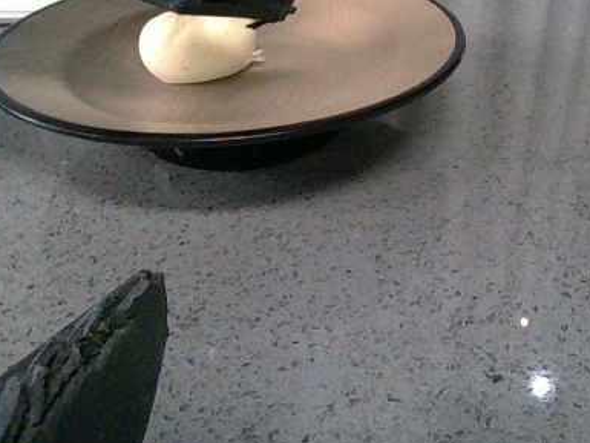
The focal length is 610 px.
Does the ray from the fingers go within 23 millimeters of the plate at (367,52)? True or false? false
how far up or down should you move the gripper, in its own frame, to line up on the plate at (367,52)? down 49 millimeters
